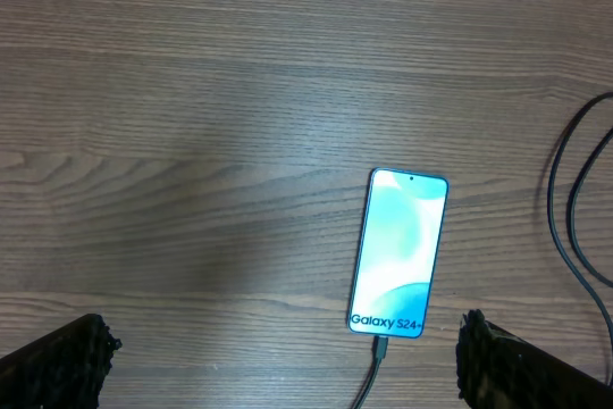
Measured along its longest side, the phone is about 0.157 m.
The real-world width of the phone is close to 0.075 m.
